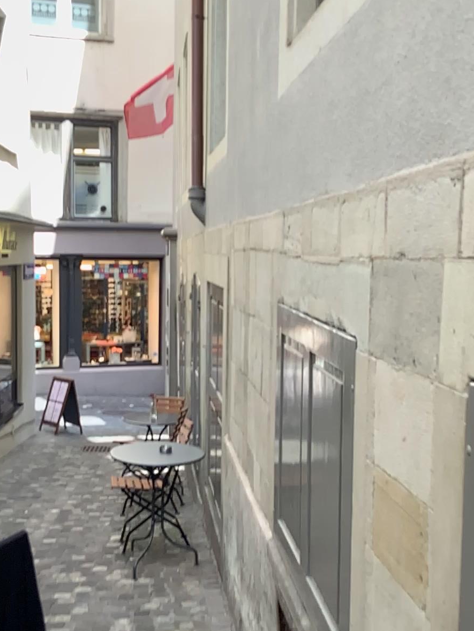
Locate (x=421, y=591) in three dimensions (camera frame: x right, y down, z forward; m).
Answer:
(0.32, 0.48, 1.48)

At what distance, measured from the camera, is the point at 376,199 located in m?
1.80

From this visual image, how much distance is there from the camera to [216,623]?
4190 mm

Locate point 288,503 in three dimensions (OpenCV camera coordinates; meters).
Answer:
(0.17, 0.62, 2.79)

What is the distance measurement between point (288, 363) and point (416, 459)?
52.9 inches

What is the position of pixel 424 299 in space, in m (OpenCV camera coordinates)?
(0.33, -0.03, 1.49)

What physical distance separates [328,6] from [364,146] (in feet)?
2.03

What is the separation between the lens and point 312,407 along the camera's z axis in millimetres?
2440

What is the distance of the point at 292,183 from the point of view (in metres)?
2.83

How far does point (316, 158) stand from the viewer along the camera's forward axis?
2454 mm

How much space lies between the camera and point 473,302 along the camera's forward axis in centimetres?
127

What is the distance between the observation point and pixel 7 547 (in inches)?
101

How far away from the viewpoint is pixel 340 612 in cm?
204

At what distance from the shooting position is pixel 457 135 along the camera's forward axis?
137 cm
